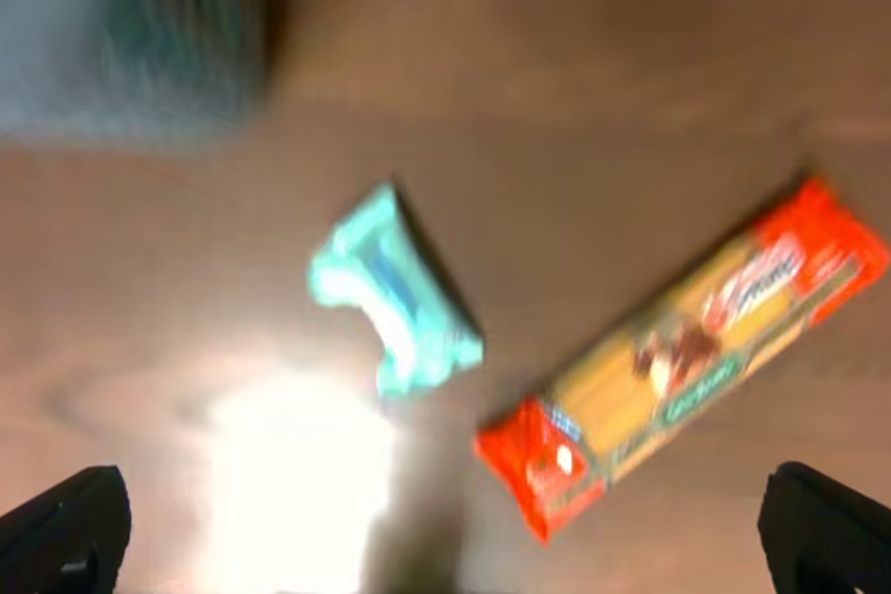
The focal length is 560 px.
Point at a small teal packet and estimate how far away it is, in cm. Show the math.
Pixel: (398, 296)
Edges: (343, 218), (436, 385)
Size in the image = √((436 - 343)² + (385 - 218)²) = 191 px
Real size ≈ 12.9 cm
Depth = focal length · real size / size in the image = 560 · 12.9 / 191 = 37.8 cm
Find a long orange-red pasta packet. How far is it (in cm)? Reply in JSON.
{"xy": [688, 353], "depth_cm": 38.3}
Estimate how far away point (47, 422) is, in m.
0.41
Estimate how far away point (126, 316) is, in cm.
40.0
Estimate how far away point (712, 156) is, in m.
0.40
